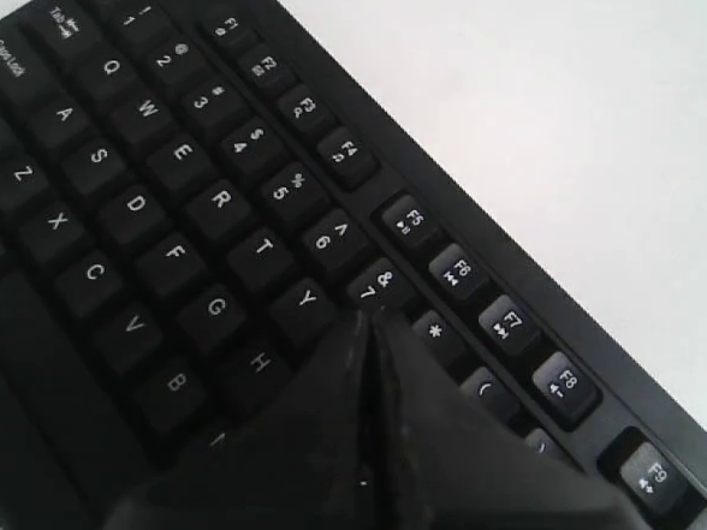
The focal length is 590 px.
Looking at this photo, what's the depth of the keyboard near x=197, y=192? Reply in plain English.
The keyboard near x=197, y=192 sits about 17.0 centimeters away.
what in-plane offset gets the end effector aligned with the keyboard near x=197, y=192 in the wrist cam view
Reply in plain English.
You'd go 4.8 centimeters left and 2.1 centimeters up.
